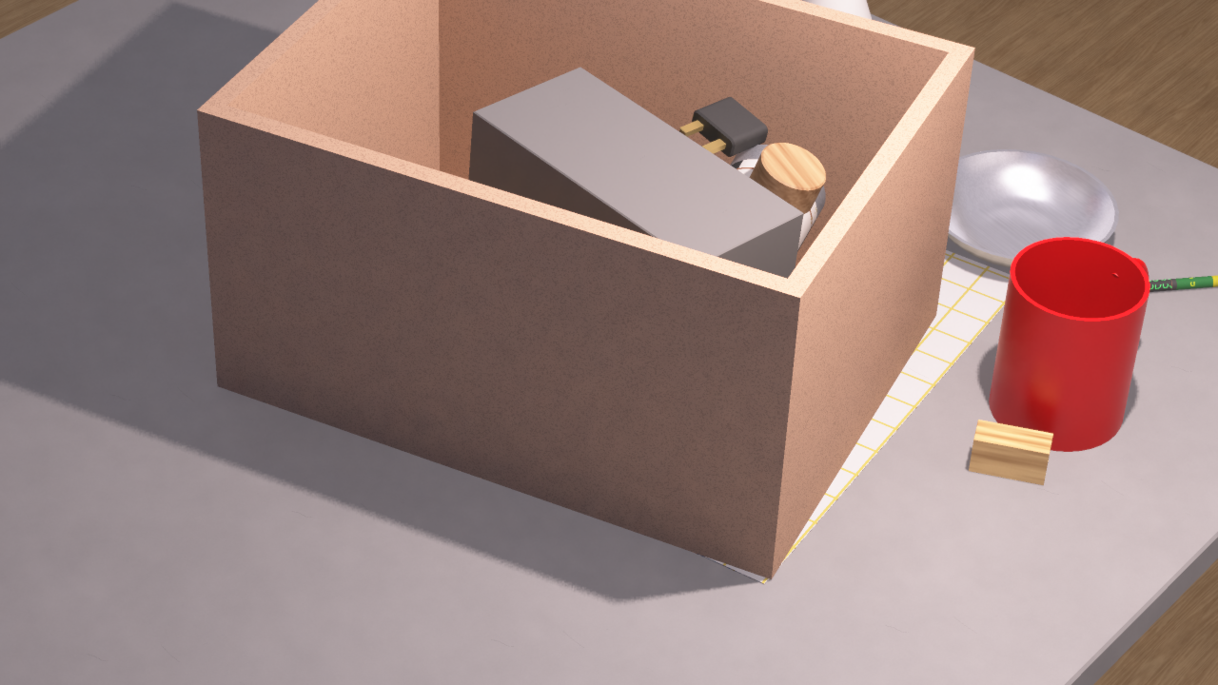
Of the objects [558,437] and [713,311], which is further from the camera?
[558,437]

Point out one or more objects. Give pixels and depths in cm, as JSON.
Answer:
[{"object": "cylinder", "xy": [790, 174], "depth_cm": 167.6}, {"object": "mug", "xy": [1066, 353], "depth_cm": 168.0}]

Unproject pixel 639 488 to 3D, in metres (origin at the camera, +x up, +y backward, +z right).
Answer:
(-0.091, -1.629, 0.019)

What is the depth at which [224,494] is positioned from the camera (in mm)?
1668

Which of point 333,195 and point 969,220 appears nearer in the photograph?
point 333,195

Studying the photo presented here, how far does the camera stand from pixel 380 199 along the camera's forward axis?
5.207ft

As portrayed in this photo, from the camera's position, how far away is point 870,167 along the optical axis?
1.590 meters

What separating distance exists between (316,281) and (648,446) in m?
0.236

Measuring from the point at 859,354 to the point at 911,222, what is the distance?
0.308 ft

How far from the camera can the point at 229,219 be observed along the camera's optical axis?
1.654m

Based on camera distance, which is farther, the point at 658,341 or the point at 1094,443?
the point at 1094,443

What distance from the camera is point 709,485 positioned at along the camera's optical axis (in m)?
1.602

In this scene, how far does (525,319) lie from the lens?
1.590 m

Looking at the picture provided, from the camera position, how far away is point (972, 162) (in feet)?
6.368

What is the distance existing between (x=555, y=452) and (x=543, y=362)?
0.070 metres

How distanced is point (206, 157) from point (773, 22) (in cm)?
38.8

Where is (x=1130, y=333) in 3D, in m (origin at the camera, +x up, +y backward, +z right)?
(0.006, -1.684, 0.334)

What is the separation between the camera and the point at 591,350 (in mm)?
1581
